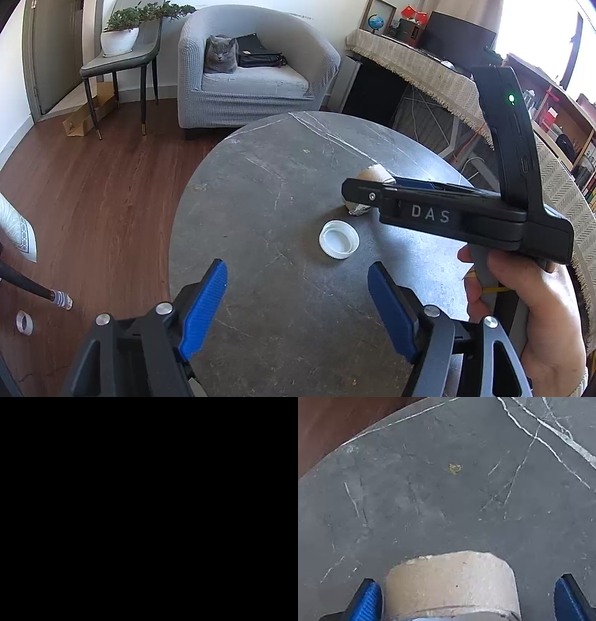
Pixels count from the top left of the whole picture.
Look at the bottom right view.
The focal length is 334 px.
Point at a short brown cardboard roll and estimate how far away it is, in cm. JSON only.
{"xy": [452, 594], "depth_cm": 9.5}
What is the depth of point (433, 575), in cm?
10.0
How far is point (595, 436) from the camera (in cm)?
18.9
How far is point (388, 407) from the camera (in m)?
1.184
